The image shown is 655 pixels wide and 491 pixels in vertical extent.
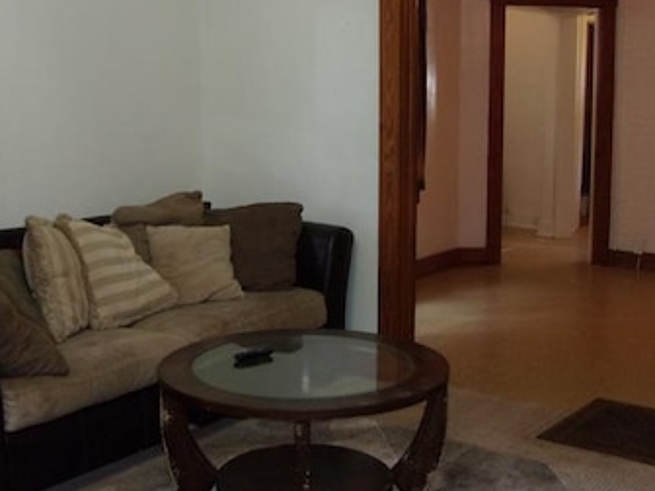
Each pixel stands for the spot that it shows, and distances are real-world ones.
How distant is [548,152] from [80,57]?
17.7ft

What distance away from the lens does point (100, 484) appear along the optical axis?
137 inches

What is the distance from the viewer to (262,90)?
4.95 m

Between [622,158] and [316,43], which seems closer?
[316,43]

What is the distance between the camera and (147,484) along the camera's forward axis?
344 centimetres

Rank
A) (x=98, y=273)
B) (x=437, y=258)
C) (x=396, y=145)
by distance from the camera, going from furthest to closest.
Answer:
1. (x=437, y=258)
2. (x=396, y=145)
3. (x=98, y=273)

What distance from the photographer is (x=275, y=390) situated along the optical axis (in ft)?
9.67

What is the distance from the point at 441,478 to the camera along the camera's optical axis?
3457mm

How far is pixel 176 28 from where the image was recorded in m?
4.97

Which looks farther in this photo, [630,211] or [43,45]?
[630,211]

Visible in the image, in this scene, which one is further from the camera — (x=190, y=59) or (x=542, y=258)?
(x=542, y=258)

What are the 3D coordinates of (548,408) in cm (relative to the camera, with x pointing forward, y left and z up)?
(426, -98, -72)

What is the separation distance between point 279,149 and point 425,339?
1.37 meters

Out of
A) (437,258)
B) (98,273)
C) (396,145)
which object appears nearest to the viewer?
(98,273)

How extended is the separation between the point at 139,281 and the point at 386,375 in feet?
4.34

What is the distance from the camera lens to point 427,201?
704cm

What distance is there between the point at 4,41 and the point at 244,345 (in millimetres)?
1804

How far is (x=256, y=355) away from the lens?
10.7ft

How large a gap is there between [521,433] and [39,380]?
1.92 metres

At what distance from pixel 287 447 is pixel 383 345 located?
1.70 ft

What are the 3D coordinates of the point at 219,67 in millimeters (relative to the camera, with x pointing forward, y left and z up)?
(5082, 577, 953)

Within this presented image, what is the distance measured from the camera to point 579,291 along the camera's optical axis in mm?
6589

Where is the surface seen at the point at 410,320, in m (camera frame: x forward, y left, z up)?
(4.74, -0.41, -0.37)
